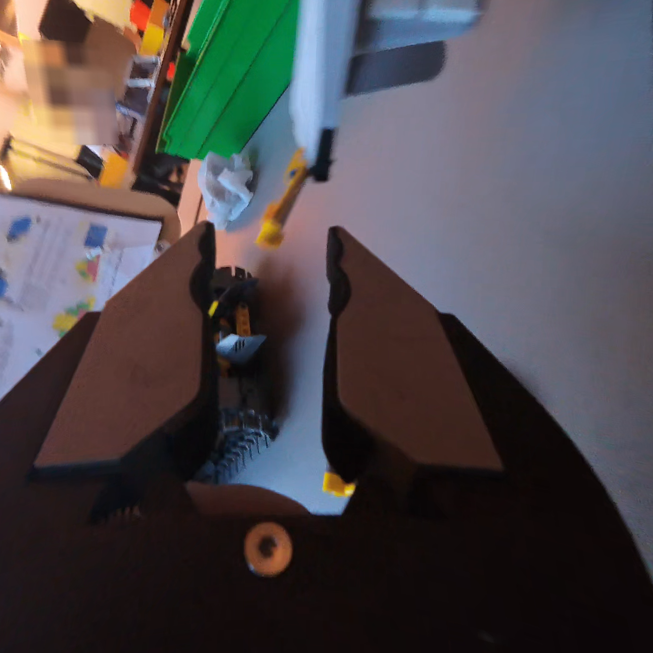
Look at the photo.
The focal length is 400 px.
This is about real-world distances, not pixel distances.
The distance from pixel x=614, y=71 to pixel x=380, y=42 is 10.0 centimetres.
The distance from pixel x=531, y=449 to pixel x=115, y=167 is 223.2 centimetres.
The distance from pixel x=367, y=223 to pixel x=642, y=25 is 15.1 centimetres.
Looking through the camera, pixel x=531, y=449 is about 7.4 centimetres away.
